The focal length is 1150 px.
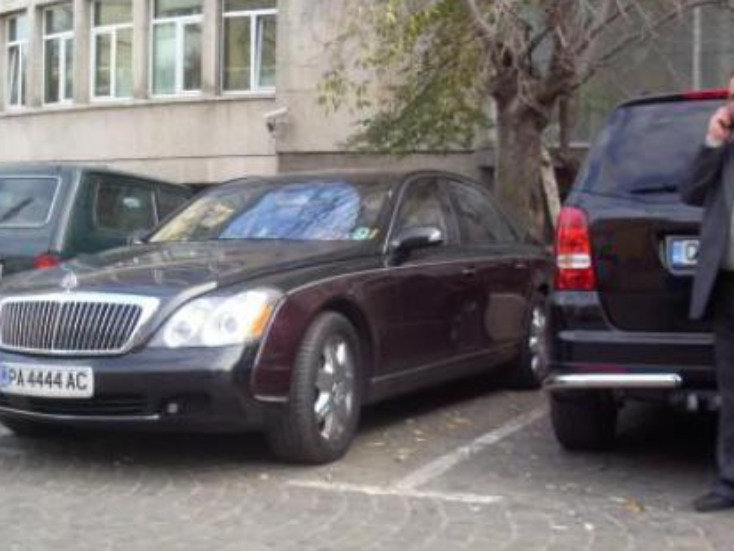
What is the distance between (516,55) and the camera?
10.2 m

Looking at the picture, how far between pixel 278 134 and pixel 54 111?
6.92 meters

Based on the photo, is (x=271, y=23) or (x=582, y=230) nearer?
(x=582, y=230)

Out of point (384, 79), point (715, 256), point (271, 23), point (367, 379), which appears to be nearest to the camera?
point (715, 256)

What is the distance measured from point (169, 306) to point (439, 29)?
7.14 metres

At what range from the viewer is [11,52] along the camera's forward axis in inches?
1005

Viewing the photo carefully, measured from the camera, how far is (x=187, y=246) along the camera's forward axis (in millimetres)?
6766

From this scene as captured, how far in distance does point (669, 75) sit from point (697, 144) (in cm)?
1050

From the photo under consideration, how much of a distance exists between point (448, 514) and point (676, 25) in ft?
33.1

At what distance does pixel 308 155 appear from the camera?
62.1 feet

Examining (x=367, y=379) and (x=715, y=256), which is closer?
(x=715, y=256)

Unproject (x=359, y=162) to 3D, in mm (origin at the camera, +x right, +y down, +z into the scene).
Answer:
(-108, -1712, 17444)

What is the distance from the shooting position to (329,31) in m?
18.0

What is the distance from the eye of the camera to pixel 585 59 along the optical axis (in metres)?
10.4

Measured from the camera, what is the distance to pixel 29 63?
24.4m

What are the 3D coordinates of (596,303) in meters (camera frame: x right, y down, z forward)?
(1.07, 0.13, 5.46)

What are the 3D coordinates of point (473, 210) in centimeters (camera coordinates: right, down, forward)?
(75, -46, 819)

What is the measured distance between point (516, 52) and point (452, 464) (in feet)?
16.8

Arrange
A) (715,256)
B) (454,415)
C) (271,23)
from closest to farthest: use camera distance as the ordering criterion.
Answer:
1. (715,256)
2. (454,415)
3. (271,23)

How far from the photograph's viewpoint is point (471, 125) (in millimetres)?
14017

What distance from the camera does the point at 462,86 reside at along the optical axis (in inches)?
472

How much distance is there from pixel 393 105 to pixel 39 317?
29.8ft

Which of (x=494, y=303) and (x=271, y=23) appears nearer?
(x=494, y=303)
